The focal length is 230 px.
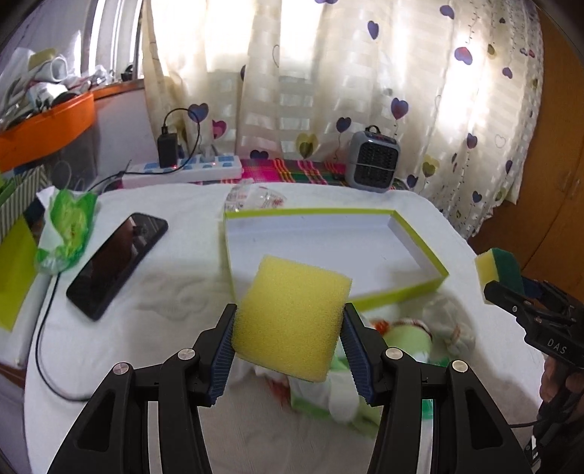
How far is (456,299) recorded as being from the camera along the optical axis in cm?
27.9

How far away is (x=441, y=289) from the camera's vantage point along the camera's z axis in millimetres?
290

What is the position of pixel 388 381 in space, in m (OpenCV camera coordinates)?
(0.032, 0.047, 0.061)

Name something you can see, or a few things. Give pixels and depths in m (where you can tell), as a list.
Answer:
- black phone [116,264]: 0.215 m
- shallow lime-green box [417,253]: 0.322 m
- green-white bag [65,230]
- yellow sponge [291,317]: 0.105 m
- power strip [184,170]: 0.411 m

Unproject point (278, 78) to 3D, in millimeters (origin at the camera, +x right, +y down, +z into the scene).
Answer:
(-28, -344, 416)

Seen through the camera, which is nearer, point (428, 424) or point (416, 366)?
point (416, 366)

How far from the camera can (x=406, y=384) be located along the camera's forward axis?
5.4 cm

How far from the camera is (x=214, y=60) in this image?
0.375 metres

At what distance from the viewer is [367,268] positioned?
0.961 feet

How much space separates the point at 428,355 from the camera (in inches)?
6.73

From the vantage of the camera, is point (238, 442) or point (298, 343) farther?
point (238, 442)

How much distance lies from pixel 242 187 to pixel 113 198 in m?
0.236

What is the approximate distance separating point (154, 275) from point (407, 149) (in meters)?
0.687

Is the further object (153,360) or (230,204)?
(230,204)

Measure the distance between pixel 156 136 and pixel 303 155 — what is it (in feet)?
1.218

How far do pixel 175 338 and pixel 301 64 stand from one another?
1.843ft

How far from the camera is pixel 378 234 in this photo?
36.0 centimetres

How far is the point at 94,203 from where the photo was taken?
10.33 inches
